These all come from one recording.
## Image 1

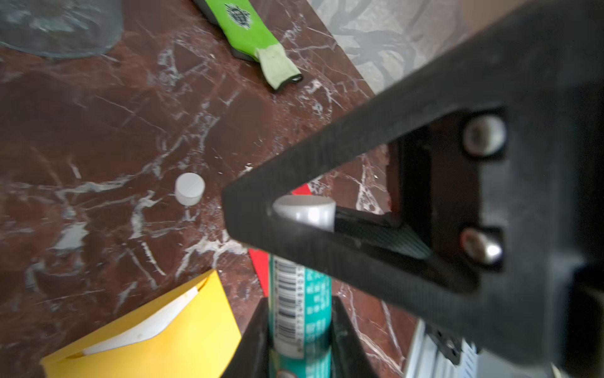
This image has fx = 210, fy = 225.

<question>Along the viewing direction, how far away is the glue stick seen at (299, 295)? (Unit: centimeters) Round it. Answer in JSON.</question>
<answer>{"answer_cm": 6}</answer>
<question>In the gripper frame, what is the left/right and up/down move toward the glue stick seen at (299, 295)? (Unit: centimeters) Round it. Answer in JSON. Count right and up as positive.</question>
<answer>{"right_cm": 0, "up_cm": 3}</answer>
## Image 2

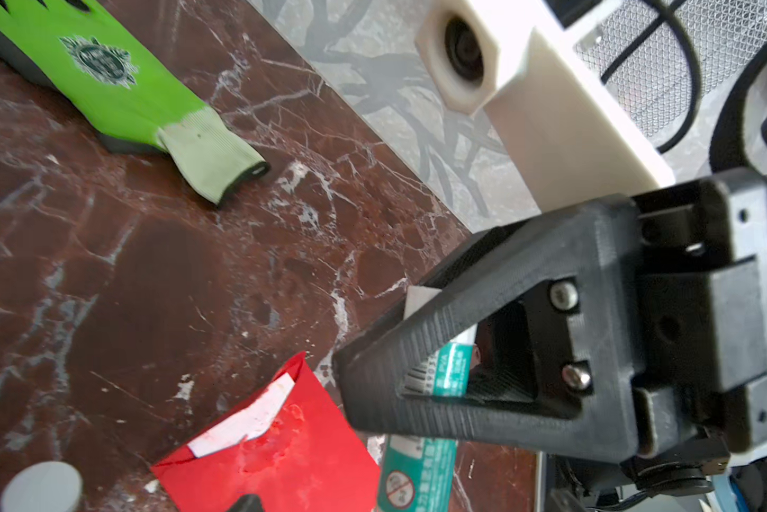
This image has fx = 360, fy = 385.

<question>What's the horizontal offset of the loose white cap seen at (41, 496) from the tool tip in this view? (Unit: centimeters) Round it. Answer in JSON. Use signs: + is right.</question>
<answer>{"right_cm": -15}</answer>
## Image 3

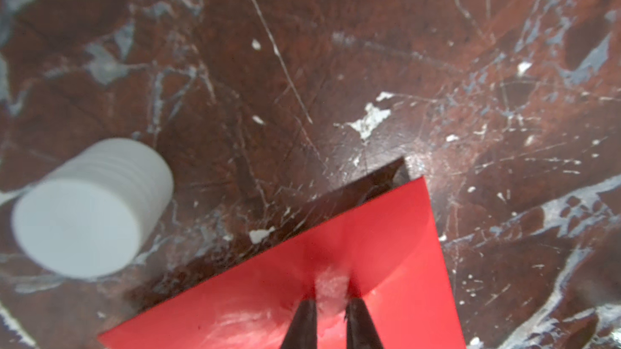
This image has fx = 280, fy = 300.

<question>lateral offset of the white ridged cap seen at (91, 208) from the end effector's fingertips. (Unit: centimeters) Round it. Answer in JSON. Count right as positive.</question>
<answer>{"right_cm": -5}</answer>
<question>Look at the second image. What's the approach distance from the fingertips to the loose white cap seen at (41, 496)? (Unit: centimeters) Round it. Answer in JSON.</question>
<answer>{"answer_cm": 4}</answer>
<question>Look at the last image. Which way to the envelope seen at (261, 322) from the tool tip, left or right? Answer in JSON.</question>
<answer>{"answer": "left"}</answer>
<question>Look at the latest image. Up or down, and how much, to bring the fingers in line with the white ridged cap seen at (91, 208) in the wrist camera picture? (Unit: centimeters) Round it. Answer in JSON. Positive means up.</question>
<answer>{"up_cm": 5}</answer>
